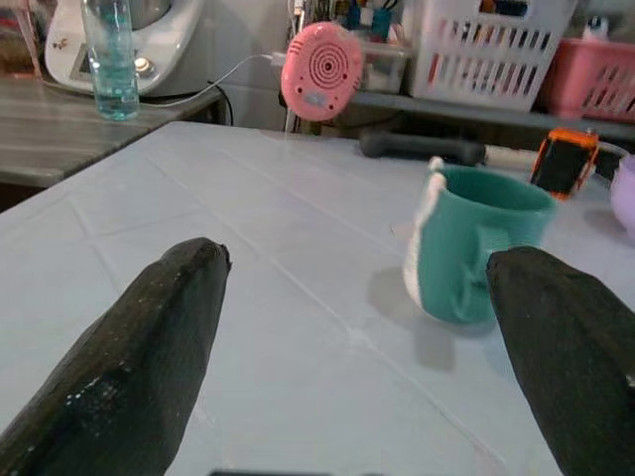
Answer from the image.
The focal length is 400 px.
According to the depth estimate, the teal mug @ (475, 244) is 22.3 cm from the camera.
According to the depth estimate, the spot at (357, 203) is 44.9 cm from the camera.
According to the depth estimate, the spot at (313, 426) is 18.9 cm from the camera.
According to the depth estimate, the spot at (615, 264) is 39.0 cm from the camera.
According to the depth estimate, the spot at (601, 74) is 64.2 cm from the camera.
